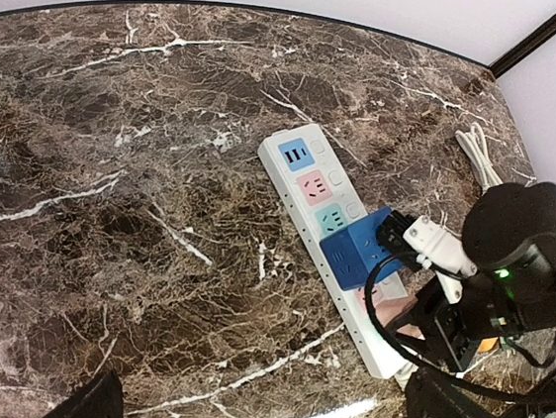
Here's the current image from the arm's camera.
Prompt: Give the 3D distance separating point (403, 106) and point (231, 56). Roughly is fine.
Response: 28 centimetres

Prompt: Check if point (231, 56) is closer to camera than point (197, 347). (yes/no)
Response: No

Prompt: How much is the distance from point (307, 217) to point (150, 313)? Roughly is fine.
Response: 19 centimetres

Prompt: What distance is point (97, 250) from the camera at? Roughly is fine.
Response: 30 centimetres

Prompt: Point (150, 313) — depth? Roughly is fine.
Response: 30 centimetres

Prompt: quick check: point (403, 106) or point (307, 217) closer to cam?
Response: Point (307, 217)

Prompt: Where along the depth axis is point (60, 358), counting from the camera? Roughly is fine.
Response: 26 centimetres

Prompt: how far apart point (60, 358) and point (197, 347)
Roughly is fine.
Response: 14 centimetres

